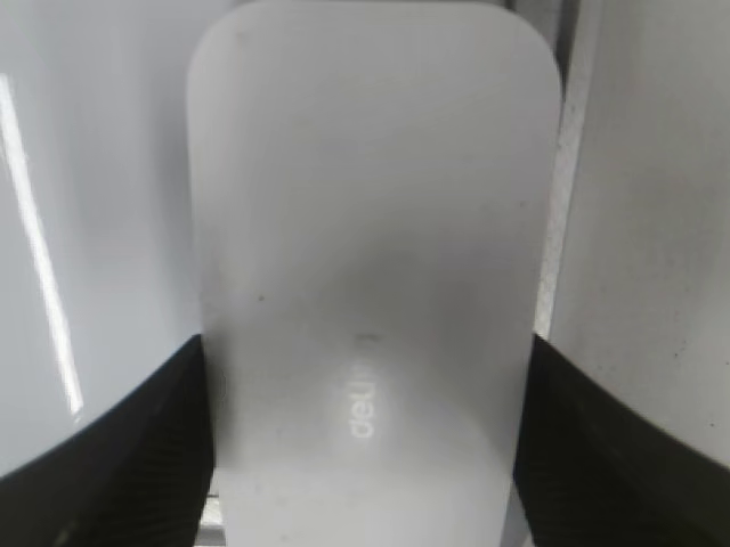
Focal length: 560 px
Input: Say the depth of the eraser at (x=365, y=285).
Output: 9.8 centimeters
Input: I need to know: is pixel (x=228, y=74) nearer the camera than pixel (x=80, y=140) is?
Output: yes
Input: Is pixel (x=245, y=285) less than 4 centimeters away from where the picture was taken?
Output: no
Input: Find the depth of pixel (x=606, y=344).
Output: 14.8 centimeters
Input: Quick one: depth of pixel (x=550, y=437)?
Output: 9.4 centimeters
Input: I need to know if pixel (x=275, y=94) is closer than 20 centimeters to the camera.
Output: yes
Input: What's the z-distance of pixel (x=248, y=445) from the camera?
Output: 11.0 centimeters
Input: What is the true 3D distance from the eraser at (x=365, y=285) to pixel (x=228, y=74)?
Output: 4.2 centimeters
